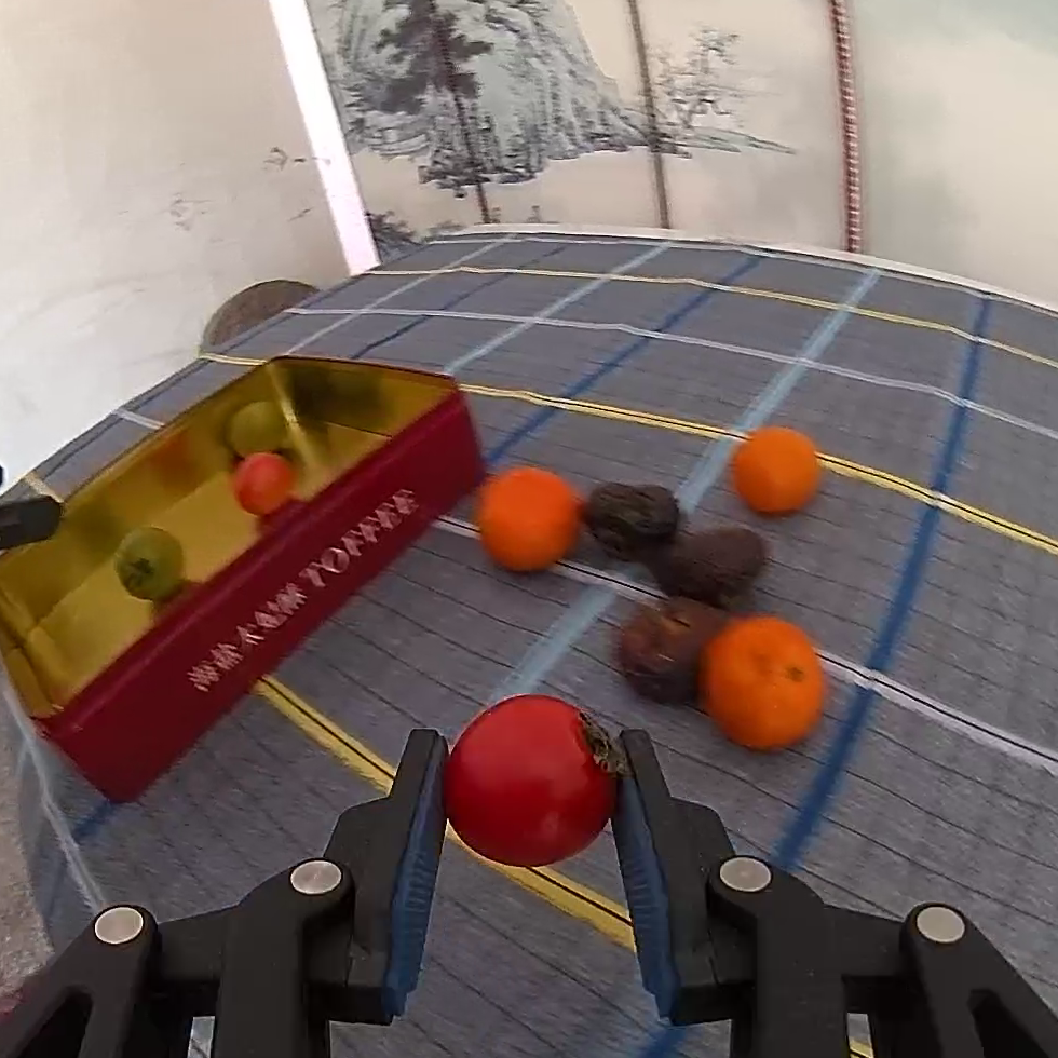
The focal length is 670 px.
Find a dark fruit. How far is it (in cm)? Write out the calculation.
Location: (665, 638)
Endpoints: (645, 698), (684, 599)
Span in the image = sqrt((684 - 645)^2 + (698 - 599)^2) = 106 px
Physical span: about 3.4 cm
Depth = focal length * physical span / span in the image = 670 * 3.4 / 106 = 21.5 cm
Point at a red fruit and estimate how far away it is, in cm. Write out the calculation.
Location: (532, 774)
Endpoints: (482, 855), (579, 710)
Span in the image = sqrt((579 - 482)^2 + (855 - 710)^2) = 174 px
Physical span: about 3.0 cm
Depth = focal length * physical span / span in the image = 670 * 3.0 / 174 = 11.6 cm
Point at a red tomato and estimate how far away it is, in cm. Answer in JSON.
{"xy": [262, 483], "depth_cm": 32.1}
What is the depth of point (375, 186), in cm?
159.3
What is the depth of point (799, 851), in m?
0.16
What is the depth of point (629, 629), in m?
0.21
